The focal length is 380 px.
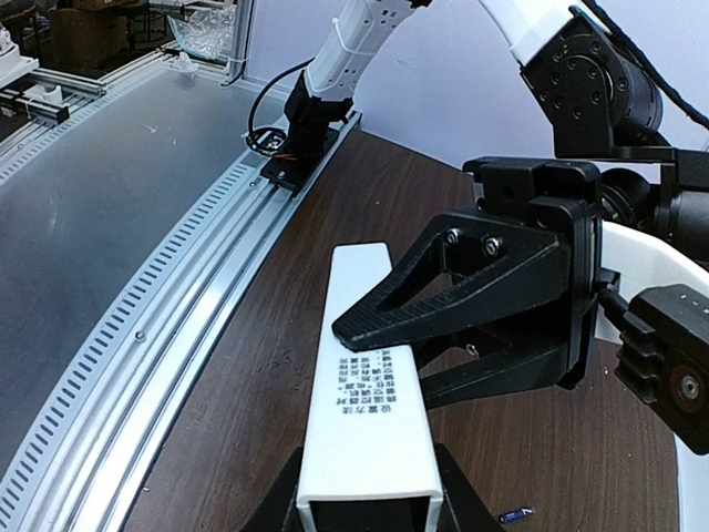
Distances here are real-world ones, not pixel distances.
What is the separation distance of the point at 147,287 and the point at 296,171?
0.943 feet

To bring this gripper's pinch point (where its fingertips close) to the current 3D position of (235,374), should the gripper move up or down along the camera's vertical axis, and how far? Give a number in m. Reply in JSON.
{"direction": "down", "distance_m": 0.056}

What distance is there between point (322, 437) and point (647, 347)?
98 mm

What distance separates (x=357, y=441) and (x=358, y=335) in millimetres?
39

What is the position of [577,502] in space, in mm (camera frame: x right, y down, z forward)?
(262, 287, 335)

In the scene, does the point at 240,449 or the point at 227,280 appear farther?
the point at 227,280

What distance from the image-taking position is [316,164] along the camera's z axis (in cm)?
58.8

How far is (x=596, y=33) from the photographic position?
143 mm

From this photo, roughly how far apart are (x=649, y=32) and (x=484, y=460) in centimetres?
75.6

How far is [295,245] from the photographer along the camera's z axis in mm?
482

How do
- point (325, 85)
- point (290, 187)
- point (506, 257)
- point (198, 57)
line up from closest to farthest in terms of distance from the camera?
point (506, 257)
point (325, 85)
point (290, 187)
point (198, 57)

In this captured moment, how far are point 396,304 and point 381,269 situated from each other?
40 millimetres

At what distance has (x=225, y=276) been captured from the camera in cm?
42.1

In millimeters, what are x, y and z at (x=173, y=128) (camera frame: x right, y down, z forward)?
(-327, -238, 575)

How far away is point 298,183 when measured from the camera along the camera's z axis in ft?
1.795

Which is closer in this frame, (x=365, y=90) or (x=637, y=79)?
(x=637, y=79)

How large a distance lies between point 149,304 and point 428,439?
382 millimetres

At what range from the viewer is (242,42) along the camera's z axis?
2.229 feet

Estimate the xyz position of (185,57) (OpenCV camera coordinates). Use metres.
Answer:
(-0.399, -0.472, 0.707)

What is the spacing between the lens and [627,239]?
0.119m

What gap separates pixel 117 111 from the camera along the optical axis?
1.871 feet

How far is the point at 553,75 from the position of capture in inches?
6.72

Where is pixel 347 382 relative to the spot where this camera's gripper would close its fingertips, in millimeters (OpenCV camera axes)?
(-5, -23, 4)

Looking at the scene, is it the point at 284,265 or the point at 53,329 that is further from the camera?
the point at 284,265

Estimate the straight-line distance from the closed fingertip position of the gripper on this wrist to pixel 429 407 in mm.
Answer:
38

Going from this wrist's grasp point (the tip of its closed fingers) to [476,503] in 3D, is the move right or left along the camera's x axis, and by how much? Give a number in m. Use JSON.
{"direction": "right", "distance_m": 0.022}

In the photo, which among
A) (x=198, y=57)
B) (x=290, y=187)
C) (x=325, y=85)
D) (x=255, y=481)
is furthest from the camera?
(x=198, y=57)
